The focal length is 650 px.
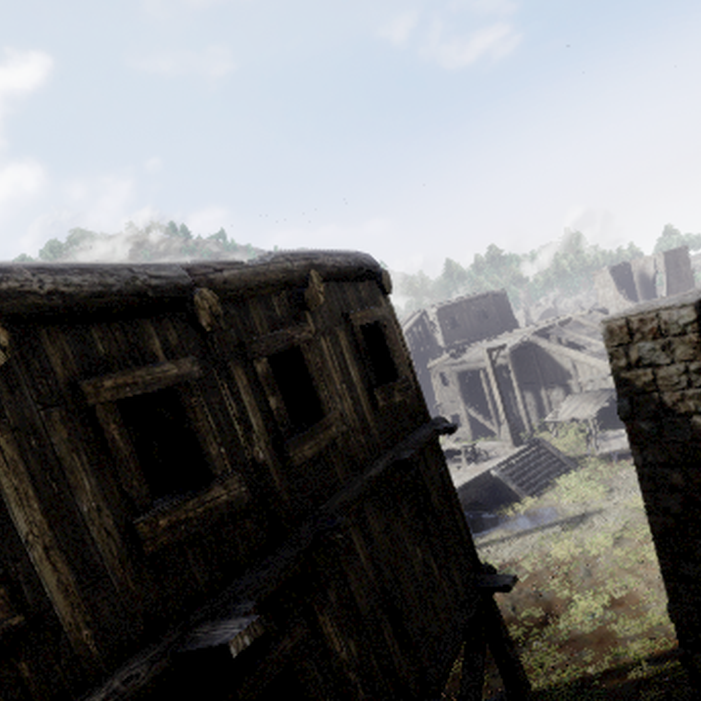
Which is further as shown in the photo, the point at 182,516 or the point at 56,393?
the point at 182,516

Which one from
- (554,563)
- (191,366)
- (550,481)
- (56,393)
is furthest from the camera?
(550,481)

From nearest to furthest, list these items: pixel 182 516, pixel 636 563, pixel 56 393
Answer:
pixel 56 393 < pixel 182 516 < pixel 636 563

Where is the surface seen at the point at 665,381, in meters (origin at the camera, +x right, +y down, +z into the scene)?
(3.87, 0.36, 7.55)

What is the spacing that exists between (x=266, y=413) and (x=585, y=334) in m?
35.0

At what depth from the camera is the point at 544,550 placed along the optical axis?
2045 cm

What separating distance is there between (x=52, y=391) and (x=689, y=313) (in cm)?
641

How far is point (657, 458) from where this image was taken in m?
7.85

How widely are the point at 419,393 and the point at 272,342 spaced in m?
3.82

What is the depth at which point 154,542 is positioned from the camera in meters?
5.29

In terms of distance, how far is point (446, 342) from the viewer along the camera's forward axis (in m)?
49.5

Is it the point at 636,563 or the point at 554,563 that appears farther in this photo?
the point at 554,563

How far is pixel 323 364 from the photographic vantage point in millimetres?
8402

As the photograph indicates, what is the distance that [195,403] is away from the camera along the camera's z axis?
6.25 m

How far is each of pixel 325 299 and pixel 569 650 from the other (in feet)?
38.4

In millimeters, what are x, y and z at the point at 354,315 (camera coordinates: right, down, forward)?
(92, -462, 9237)

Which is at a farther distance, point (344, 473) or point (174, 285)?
point (344, 473)

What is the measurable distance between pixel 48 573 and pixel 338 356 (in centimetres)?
475

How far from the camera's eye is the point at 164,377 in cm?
596

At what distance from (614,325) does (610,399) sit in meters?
27.4

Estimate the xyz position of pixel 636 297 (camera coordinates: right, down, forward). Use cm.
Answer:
(2640, -501, 5780)

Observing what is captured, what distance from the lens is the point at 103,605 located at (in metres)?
4.82

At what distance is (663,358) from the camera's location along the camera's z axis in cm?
751
